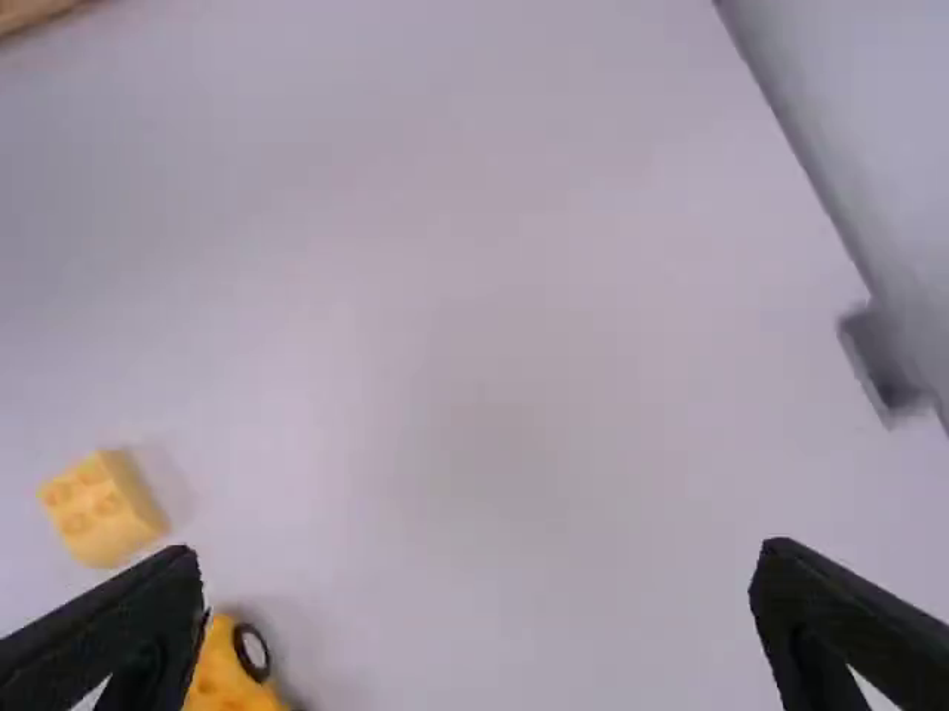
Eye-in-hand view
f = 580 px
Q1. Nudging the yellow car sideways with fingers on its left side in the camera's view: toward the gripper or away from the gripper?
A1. toward the gripper

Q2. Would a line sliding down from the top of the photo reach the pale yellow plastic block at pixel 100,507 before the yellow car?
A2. yes

